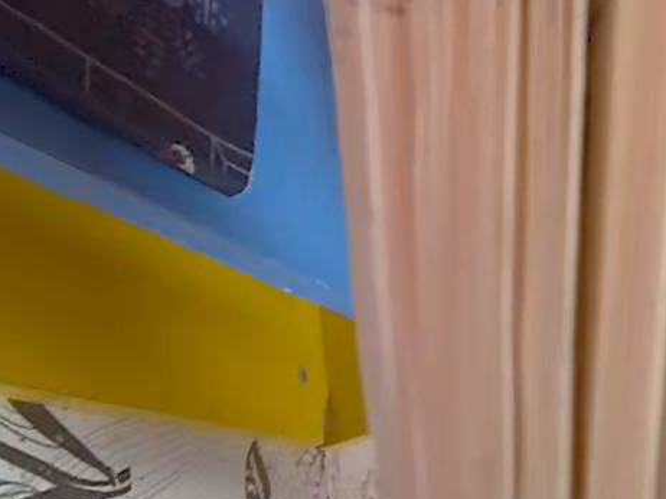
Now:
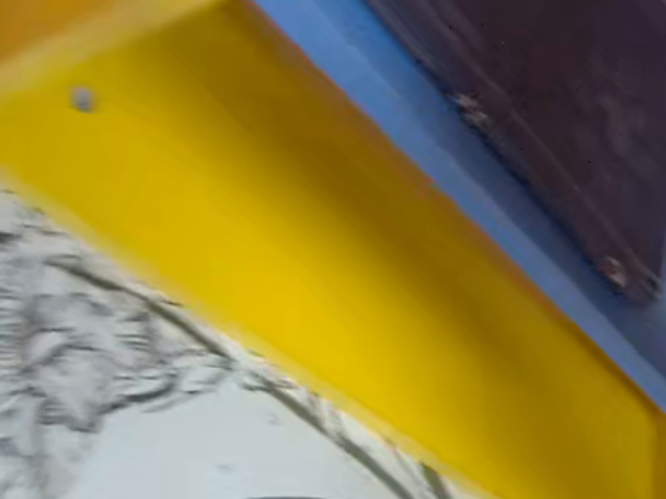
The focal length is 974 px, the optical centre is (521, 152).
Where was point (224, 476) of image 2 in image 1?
out of view
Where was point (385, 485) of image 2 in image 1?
out of view
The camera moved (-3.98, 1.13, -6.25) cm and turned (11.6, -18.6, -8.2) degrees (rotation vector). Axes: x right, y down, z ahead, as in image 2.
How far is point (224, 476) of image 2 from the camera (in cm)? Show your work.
Match in image 1: out of view, so can't triangulate
Depth ≈ 36.2 cm
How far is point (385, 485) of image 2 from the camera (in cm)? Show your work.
Match in image 1: out of view, so can't triangulate
Depth ≈ 43.8 cm
